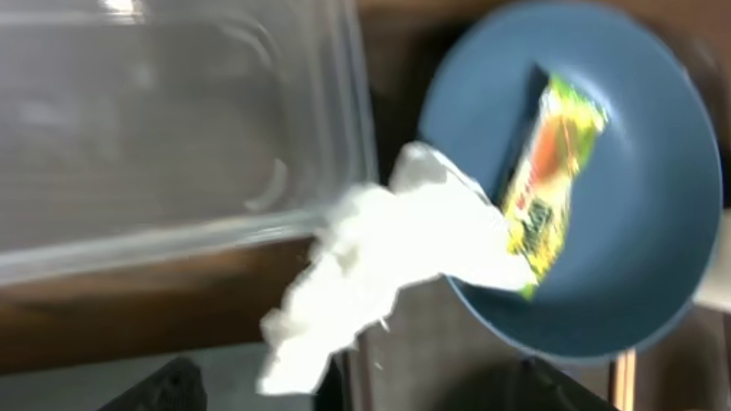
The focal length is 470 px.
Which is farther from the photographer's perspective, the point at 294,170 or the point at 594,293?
the point at 594,293

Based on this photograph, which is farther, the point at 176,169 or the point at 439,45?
the point at 439,45

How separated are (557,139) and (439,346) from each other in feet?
0.477

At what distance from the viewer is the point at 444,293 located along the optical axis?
0.285 metres

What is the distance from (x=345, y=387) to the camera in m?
0.261

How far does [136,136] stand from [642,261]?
31.0 centimetres

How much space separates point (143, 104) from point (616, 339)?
0.957 feet

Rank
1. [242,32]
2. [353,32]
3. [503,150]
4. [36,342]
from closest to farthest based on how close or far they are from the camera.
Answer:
[36,342] < [242,32] < [353,32] < [503,150]

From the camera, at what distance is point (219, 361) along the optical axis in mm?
244

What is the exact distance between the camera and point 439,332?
282mm

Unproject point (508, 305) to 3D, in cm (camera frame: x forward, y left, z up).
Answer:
(28.3, -8.6, -6.0)

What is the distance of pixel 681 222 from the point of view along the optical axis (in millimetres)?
297

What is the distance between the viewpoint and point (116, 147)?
9.33 inches

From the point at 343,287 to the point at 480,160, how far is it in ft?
0.475

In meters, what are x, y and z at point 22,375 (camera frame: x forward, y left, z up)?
(0.218, 0.166, -0.082)

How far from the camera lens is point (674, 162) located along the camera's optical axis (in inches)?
11.84

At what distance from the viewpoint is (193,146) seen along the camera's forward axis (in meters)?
0.248

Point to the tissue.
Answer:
(379, 267)
